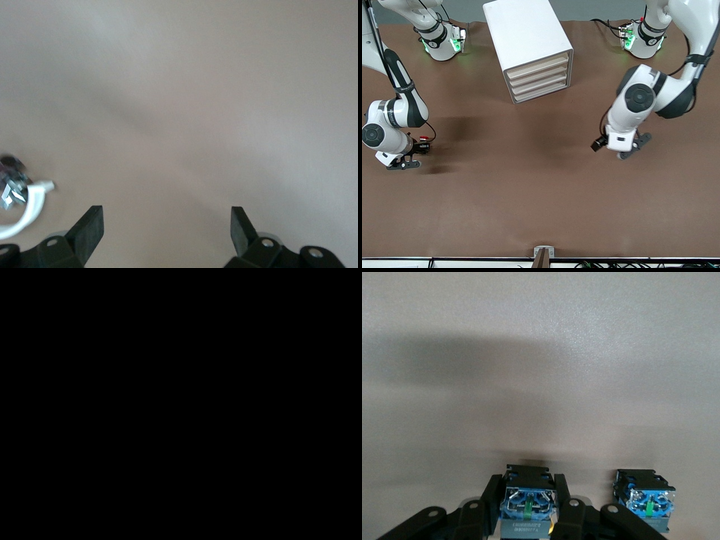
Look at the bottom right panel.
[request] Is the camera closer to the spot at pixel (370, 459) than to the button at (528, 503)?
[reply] no
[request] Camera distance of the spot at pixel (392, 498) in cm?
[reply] 17.0
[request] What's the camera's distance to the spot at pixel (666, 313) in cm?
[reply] 14.7
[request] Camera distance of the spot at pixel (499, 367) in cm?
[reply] 14.9
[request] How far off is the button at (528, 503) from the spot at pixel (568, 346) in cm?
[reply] 10.8
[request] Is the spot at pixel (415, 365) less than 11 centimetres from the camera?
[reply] no
